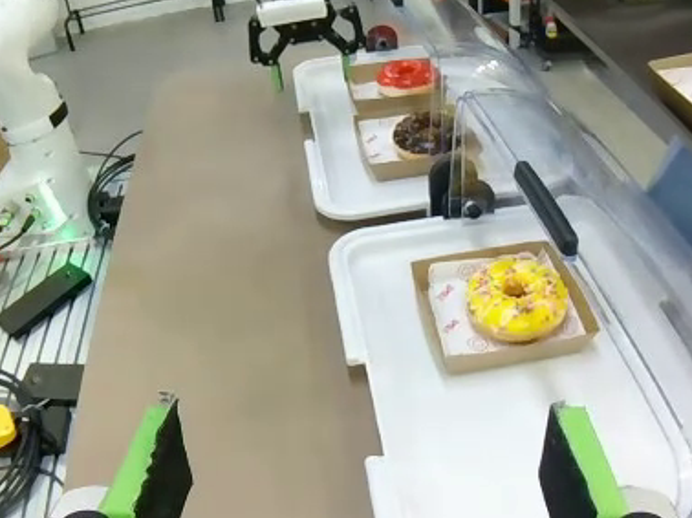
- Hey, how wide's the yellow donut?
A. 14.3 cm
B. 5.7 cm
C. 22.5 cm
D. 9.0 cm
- D.
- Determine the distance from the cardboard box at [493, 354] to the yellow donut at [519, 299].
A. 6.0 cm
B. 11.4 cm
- A.
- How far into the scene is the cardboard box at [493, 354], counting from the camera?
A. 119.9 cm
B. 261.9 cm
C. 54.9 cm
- C.
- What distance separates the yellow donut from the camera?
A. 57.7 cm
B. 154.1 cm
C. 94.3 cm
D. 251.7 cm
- A.
